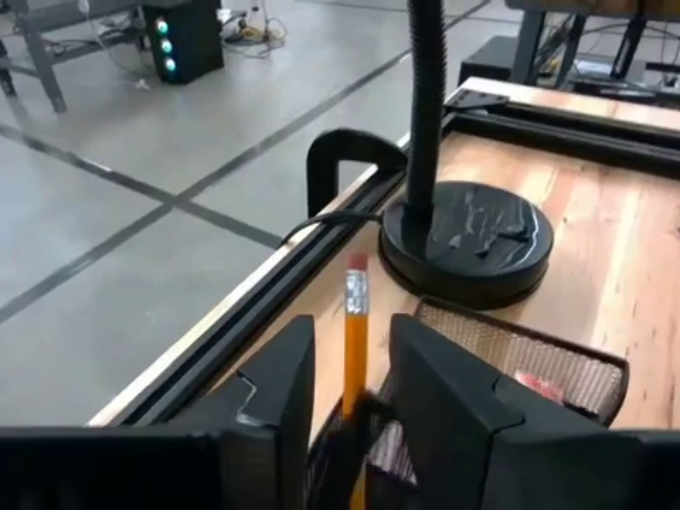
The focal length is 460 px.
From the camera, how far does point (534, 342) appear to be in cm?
24.7

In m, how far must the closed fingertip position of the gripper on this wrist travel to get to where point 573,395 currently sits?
0.17

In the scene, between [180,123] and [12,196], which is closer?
[12,196]

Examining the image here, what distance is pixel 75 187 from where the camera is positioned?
2.14 m

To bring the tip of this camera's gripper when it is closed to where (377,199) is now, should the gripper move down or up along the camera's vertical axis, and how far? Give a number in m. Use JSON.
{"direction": "up", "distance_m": 0.069}

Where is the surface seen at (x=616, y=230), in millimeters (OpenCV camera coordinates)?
(231, -21, 392)

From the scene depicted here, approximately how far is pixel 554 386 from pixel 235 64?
3.71 m

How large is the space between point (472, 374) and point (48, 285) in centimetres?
188.2

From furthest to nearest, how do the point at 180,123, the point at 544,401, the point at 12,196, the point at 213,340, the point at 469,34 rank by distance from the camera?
the point at 469,34
the point at 180,123
the point at 12,196
the point at 213,340
the point at 544,401

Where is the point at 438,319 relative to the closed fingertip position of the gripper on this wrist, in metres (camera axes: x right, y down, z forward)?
(0.060, 0.023, 0.197)

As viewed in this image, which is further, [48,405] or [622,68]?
[622,68]

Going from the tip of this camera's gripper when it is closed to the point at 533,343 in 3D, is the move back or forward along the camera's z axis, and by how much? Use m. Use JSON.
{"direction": "forward", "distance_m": 0.138}

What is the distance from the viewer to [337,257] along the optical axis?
14.33 inches

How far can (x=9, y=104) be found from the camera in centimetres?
295.5

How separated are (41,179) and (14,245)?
551 mm

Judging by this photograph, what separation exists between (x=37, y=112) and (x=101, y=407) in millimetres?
2450

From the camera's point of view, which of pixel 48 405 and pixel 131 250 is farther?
pixel 131 250

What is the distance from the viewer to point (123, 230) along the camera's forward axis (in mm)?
1873

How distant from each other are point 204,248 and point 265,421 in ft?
5.88

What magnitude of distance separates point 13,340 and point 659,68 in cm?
321.0

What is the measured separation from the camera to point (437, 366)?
78mm

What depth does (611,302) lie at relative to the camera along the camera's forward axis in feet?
1.07

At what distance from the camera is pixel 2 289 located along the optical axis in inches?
62.89

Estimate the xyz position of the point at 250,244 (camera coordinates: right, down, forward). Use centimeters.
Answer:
(-35.4, -4.2, 178.5)

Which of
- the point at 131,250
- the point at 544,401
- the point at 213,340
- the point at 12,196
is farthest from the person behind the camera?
the point at 12,196

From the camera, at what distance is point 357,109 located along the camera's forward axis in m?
2.81

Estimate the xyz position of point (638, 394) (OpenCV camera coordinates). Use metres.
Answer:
(0.172, 0.081, 0.270)
